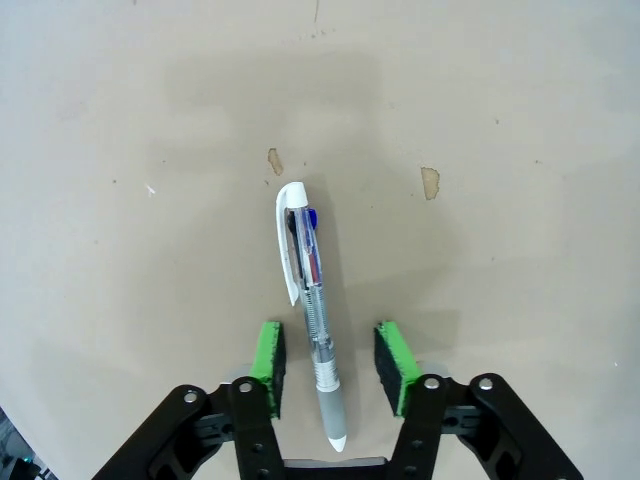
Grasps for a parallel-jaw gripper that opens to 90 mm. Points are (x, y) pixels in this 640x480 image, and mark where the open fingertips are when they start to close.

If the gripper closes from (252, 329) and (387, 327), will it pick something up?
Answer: No

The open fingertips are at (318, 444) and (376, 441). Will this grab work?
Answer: No

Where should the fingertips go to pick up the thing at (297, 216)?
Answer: [[286, 348], [359, 342]]

